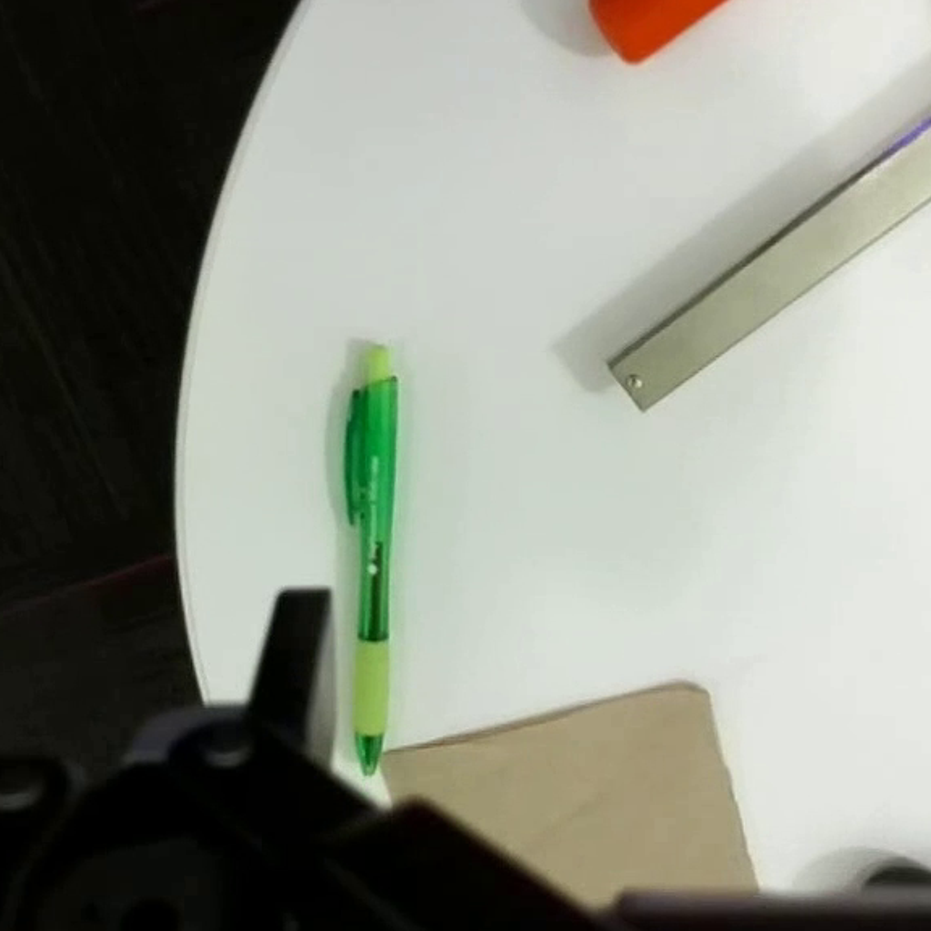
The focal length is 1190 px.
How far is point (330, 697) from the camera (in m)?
0.147
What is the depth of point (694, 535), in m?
0.354
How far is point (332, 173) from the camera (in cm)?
32.0
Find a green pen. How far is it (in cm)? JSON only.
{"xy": [370, 424], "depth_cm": 33.8}
